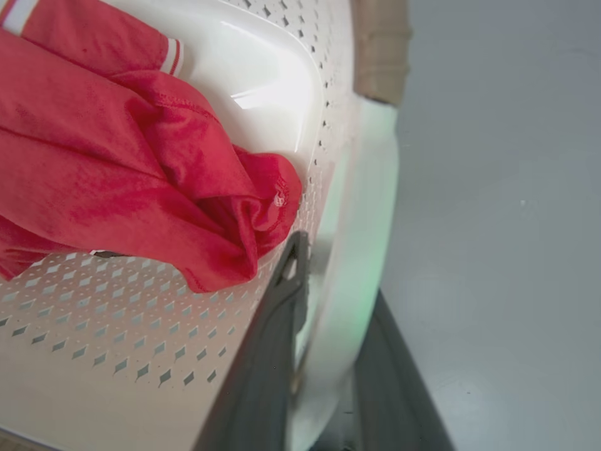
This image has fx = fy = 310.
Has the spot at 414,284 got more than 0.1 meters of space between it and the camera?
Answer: yes
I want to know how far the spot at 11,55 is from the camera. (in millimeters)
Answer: 178 millimeters
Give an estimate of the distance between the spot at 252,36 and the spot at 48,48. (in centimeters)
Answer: 12.6 centimeters
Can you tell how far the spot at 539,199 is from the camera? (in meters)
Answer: 0.257 meters
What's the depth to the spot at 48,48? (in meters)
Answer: 0.191 meters
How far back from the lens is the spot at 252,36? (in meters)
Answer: 0.212 meters
